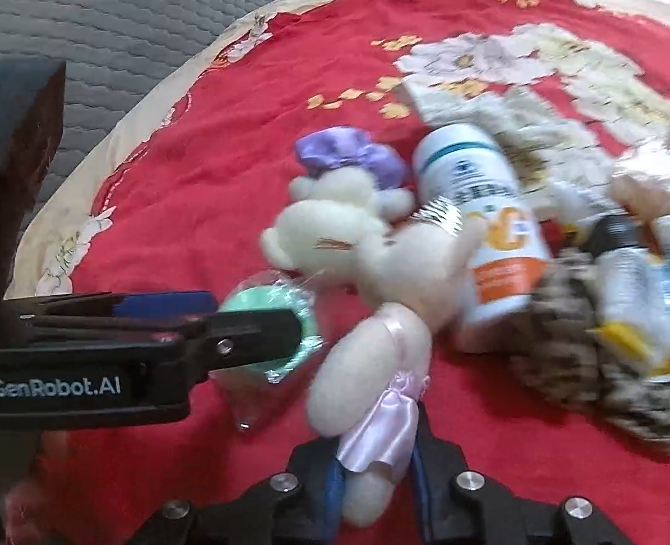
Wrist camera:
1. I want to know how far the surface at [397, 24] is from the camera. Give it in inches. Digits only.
16.0
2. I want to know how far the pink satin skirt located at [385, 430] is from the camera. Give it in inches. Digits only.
3.4
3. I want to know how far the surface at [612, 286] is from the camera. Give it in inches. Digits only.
3.6
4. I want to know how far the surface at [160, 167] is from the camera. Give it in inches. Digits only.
13.1
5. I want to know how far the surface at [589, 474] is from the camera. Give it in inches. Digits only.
3.4
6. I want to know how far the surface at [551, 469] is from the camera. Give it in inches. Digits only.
3.7
